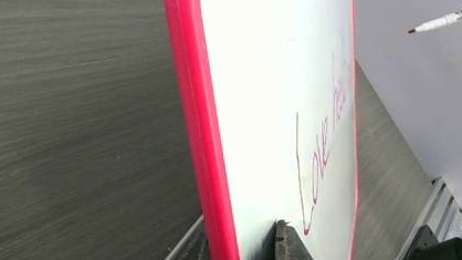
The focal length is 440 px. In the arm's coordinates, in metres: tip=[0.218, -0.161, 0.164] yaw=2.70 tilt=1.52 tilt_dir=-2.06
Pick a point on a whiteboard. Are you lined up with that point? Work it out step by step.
Whiteboard: at (272, 48)
Going straight down, the gripper lands at: (245, 233)
Gap right in the image ≈ -0.021 m, after correcting for the viewing angle (in raw pixels, the point is right of the landing spot)
Gap up in the image ≈ 0.044 m
Image right, in the arm's axes = (cos(yaw), sin(yaw)) = (cos(2.70), sin(2.70)) = (-0.904, 0.427)
Image up, in the arm's axes = (-sin(yaw), cos(yaw)) = (-0.427, -0.904)
Move = gap right × image right + gap up × image up = -0.021 × (-0.904, 0.427) + 0.044 × (-0.427, -0.904) = (0.000, -0.049) m
Goal = tip + move = (0.218, -0.161) + (0.000, -0.049) = (0.218, -0.210) m
Length of the move = √(0.000² + (-0.049)²) = 0.049 m
Lined up (within 0.02 m)? 0.049 ≥ 0.02, so no
